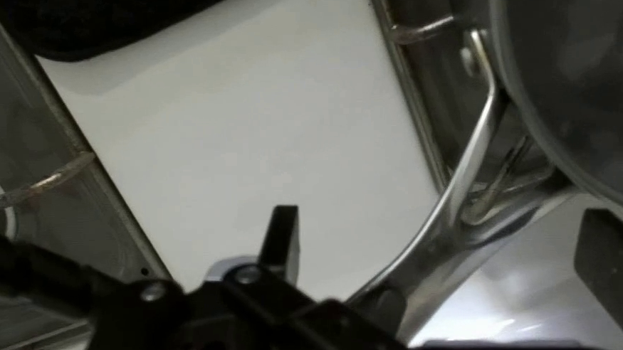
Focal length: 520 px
* **point (263, 77) range from camera:** 27.0 cm
* **distance point (263, 77) to point (134, 57):** 6.4 cm
* **lens-to-point (147, 157) distance:** 29.1 cm
* **dist point (437, 162) to point (309, 224):** 8.1 cm
* **distance camera to point (437, 162):** 28.2 cm
